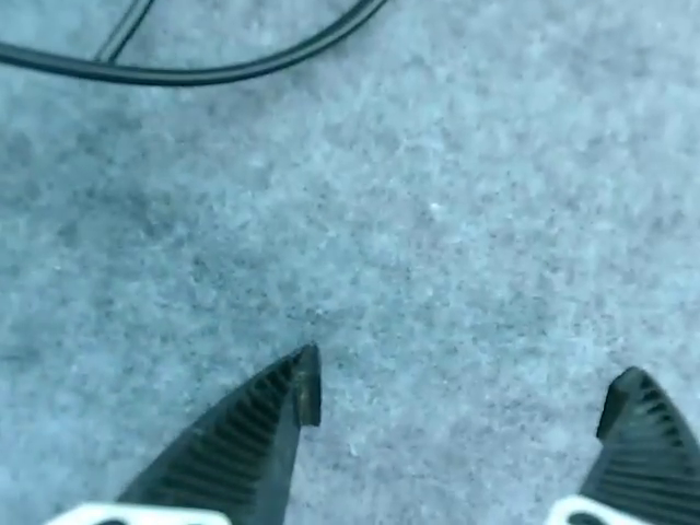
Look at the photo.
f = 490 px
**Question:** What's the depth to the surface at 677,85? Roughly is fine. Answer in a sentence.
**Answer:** From the lens, the surface at 677,85 is about 135 mm away.

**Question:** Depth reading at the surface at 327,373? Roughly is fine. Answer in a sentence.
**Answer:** The depth of the surface at 327,373 is 120 mm.

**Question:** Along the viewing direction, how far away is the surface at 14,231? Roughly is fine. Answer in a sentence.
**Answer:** Looking through the camera, the surface at 14,231 is about 110 mm away.

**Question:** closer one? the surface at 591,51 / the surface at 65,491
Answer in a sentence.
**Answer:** Between the surface at 591,51 and the surface at 65,491, the one that comes first in depth is the surface at 65,491.

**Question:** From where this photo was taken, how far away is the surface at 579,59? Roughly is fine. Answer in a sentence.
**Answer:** The estimated depth of the surface at 579,59 from the camera is 131 mm.

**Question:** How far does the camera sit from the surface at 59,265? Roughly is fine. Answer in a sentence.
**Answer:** As far as I can tell, the surface at 59,265 is 111 mm from the camera.

